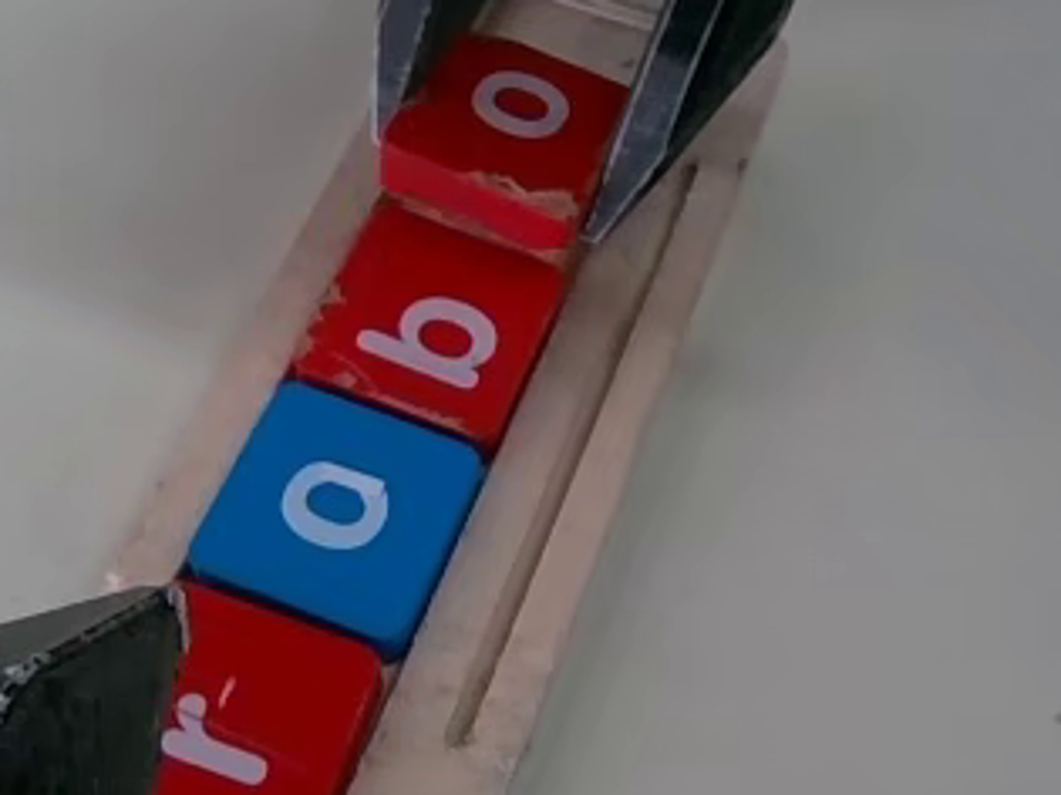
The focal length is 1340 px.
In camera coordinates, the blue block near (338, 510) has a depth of 18 cm.
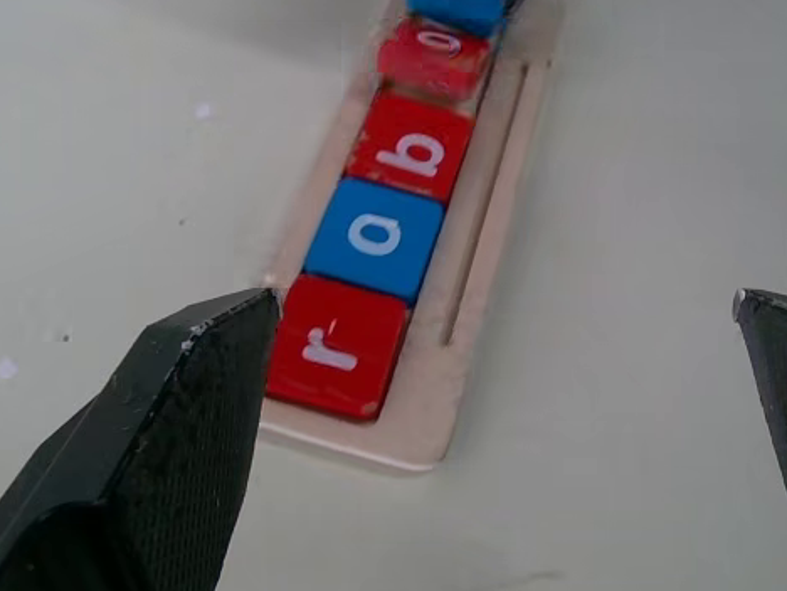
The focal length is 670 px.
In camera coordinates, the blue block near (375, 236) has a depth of 18 cm.
